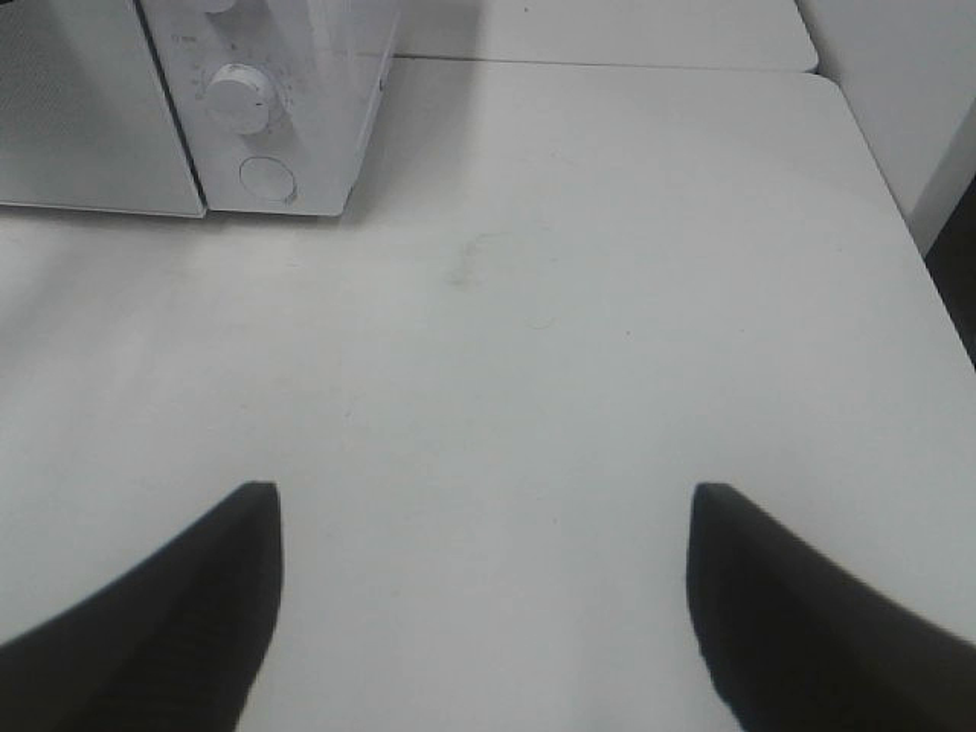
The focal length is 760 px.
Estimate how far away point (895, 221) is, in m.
0.56
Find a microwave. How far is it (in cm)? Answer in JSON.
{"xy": [174, 107], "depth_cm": 46.9}
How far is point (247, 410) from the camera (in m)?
0.43
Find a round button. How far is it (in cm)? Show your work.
Position in the image: (266, 176)
Opposite edges: (241, 179), (295, 179)
Size in pixels = 295 - 241 = 54 px
Actual size ≈ 3.6 cm
Distance from the camera = focal length × actual size / size in pixels = 760 × 3.6 / 54 = 50.7 cm
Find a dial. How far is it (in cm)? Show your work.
Position in the image: (241, 102)
Opposite edges: (220, 124), (265, 73)
Size in pixels = √((265 - 220)² + (124 - 73)²) = 68 px
Actual size ≈ 4.1 cm
Distance from the camera = focal length × actual size / size in pixels = 760 × 4.1 / 68 = 45.8 cm
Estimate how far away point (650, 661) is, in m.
0.34
